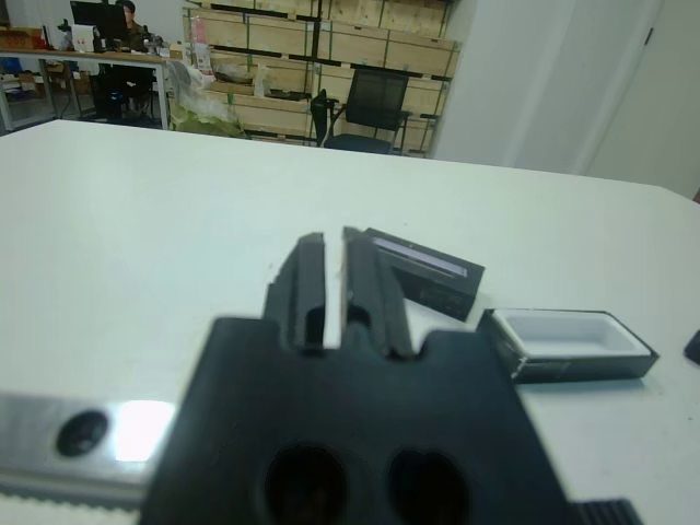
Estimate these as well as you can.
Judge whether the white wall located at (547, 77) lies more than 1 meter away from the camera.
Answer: Yes
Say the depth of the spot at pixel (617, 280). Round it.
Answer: Approximately 0.3 meters
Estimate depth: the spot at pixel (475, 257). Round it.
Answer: Approximately 0.4 meters
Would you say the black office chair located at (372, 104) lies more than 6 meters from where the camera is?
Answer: No
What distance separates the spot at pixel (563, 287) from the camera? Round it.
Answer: Approximately 0.3 meters
